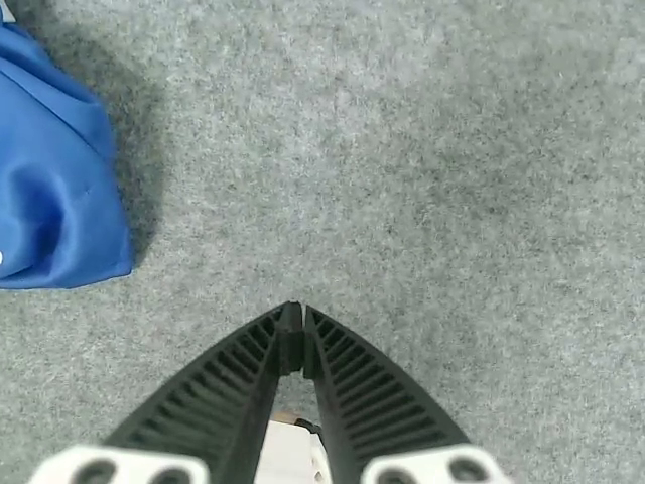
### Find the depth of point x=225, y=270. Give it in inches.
Roughly 9.4 in.

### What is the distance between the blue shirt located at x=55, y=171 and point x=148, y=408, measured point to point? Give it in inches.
Roughly 5.3 in.

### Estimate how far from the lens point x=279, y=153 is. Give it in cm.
Roughly 23.3 cm.

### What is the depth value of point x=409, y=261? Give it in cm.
Roughly 24.1 cm.

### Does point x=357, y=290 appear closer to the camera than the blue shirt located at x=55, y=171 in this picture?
No.

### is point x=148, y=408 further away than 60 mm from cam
Yes.

